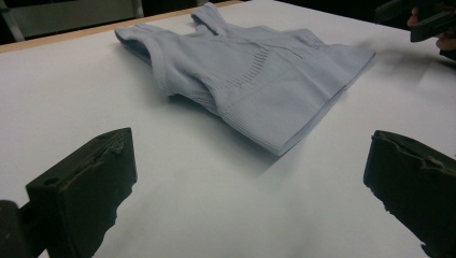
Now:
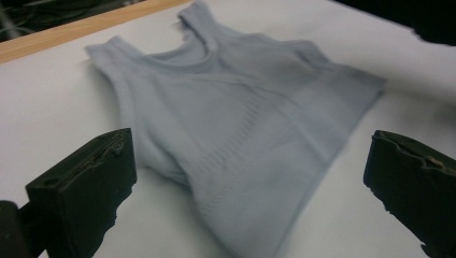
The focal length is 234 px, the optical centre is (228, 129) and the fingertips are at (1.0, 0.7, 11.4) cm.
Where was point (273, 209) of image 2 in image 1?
[284, 118]
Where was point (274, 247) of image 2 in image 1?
[287, 139]
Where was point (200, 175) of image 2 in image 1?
[221, 89]
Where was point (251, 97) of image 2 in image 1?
[259, 51]
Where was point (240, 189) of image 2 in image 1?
[255, 101]
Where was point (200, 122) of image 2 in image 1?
[217, 63]
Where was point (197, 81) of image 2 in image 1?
[213, 41]
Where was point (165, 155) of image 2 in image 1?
[189, 78]
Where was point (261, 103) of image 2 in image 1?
[268, 54]
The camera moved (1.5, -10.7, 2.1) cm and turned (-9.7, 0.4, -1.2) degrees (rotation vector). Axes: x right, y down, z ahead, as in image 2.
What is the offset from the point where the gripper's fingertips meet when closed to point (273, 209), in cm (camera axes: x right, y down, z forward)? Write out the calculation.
Same point in image 1: (284, 118)
Lens distortion: small
Without the rotation = (284, 118) rotated by (9.7, -0.4, 1.2) degrees = (284, 79)
Disparity in y = 79 − 209 = -130 px
Pixels from centre = 79 − 129 = -50 px
Depth = (focal length × move down − pixels from centre × move ahead) / disparity = (234 × (-10.7) − (-50) × 2.1) / (-130) = (-2503.8 − (-105)) / (-130) = -2398.8 / (-130) = 18.5 cm
Right of the camera = (x − centre x) × depth / focal length = (273 − 228) × 18.5 / 234 = 3.6 cm
Down from the camera = (y − centre y) × depth / focal length = (209 − 129) × 18.5 / 234 = 6.3 cm
Offset = (right, down, depth) − fingertips = (3.6, 6.3, 18.5) − (1.0, 0.7, 11.4) = (2.6, 5.6, 7.1) cm
Would the fingertips close on that exact spot? no
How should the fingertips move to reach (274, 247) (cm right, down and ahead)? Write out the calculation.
Same point in image 1: (287, 139)
Lens distortion: small
Without the rotation = (287, 139) rotated by (9.7, -0.4, 1.2) degrees = (286, 100)
Disparity in y = 100 − 247 = -147 px
Pixels from centre = 100 − 129 = -29 px
Depth = (focal length × move down − pixels from centre × move ahead) / disparity = (234 × (-10.7) − (-29) × 2.1) / (-147) = (-2503.8 − (-60.9)) / (-147) = -2442.9 / (-147) = 16.6 cm
Right of the camera = (x − centre x) × depth / focal length = (274 − 228) × 16.6 / 234 = 3.3 cm
Down from the camera = (y − centre y) × depth / focal length = (247 − 129) × 16.6 / 234 = 8.4 cm
Offset = (right, down, depth) − fingertips = (3.3, 8.4, 16.6) − (1.0, 0.7, 11.4) = (2.3, 7.7, 5.2) cm
Would the fingertips close on that exact spot? no
